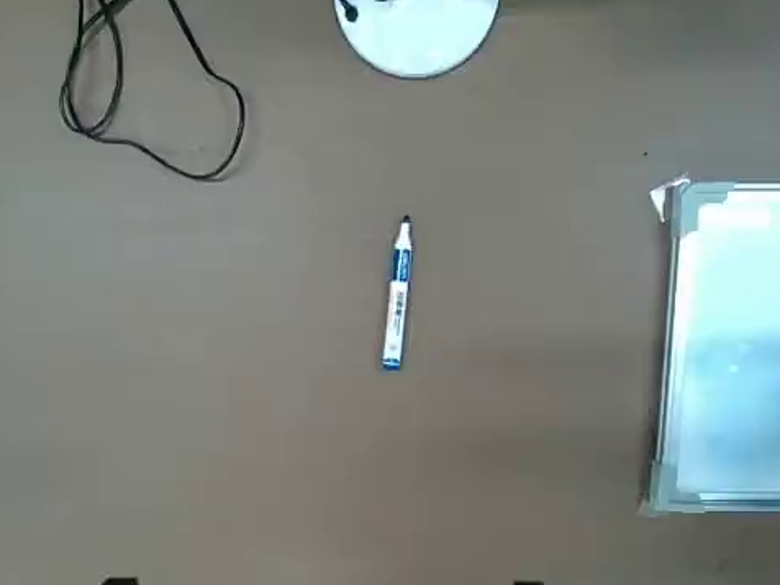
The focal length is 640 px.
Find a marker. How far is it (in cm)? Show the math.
Pixel: (402, 248)
Edges: (391, 369), (406, 216)
Size in pixels = √((406 − 391)² + (369 − 216)²) = 154 px
True size ≈ 13.7 cm
Depth = focal length × true size ÷ size in pixels = 640 × 13.7 ÷ 154 = 56.9 cm
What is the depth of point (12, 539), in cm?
62.2
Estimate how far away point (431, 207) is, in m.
0.56
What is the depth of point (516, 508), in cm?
60.3
